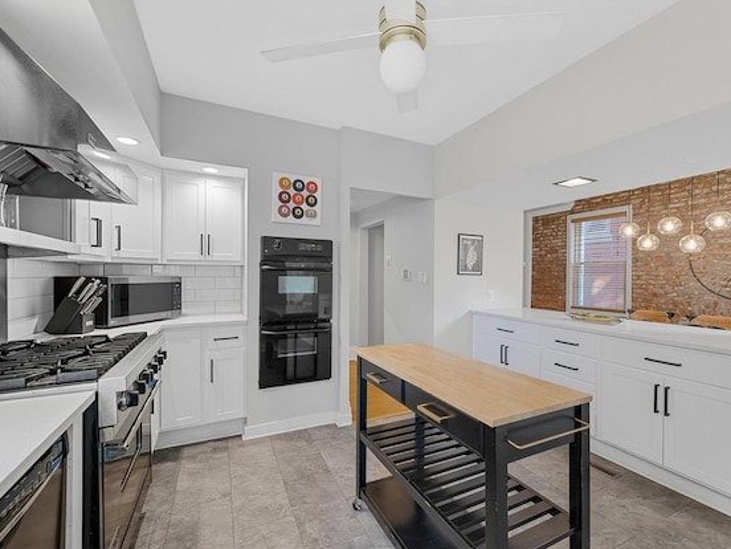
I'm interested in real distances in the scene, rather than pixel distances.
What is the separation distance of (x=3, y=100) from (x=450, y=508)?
7.69ft

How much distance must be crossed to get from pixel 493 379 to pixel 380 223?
388cm

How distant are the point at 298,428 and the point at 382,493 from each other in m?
1.39

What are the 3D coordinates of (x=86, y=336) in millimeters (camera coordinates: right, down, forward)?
(-1692, 376, 2200)

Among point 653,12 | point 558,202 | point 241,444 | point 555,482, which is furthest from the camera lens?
point 558,202

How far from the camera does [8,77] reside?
4.48ft

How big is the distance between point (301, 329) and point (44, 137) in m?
2.12

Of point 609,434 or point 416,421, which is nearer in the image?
point 416,421

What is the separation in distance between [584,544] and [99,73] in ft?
9.42

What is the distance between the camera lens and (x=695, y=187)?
4.61 meters

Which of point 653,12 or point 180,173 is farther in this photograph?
point 180,173

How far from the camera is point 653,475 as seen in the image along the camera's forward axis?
2.32m

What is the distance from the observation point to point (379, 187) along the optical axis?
3510 millimetres

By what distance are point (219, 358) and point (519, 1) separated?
10.0 feet

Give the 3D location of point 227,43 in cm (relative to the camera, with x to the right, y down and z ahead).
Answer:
(-83, -140, 218)

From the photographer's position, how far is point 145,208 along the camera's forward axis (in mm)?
2880

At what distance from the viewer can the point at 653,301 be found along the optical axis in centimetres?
501

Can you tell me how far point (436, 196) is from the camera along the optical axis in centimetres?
375

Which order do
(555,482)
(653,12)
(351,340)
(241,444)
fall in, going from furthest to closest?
(351,340) > (241,444) > (555,482) > (653,12)

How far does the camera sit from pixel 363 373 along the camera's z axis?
206cm

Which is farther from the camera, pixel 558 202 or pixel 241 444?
pixel 558 202

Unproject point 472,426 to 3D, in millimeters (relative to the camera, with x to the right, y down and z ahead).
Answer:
(388, 550, 1275)

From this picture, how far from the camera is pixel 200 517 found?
79.0 inches
